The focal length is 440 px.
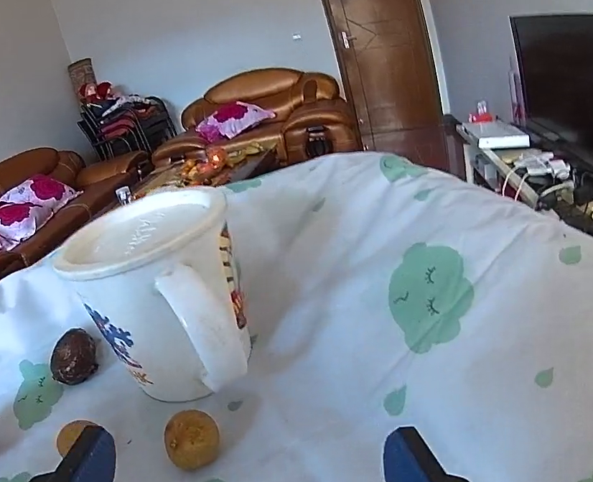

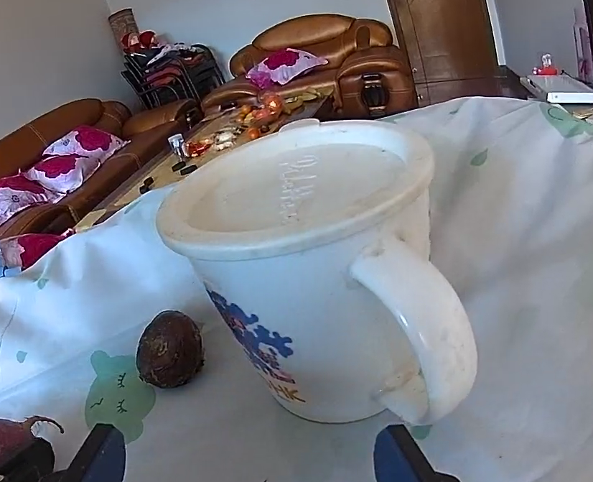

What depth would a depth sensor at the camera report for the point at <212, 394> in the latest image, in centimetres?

Roughly 20 centimeters.

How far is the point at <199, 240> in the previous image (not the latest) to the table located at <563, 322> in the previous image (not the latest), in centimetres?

Roughly 17 centimeters.

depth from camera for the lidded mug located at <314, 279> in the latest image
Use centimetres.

Roughly 13 centimeters.

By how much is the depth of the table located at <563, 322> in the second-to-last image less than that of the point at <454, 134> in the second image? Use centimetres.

12 centimeters.

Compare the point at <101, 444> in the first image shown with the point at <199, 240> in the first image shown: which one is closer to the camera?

The point at <101, 444> in the first image shown.

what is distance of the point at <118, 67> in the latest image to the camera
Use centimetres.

Roughly 394 centimeters.

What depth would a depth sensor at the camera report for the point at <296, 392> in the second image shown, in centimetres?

Roughly 16 centimeters.

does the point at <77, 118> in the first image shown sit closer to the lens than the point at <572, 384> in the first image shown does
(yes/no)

No.

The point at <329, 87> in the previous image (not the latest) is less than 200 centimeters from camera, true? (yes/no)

No.

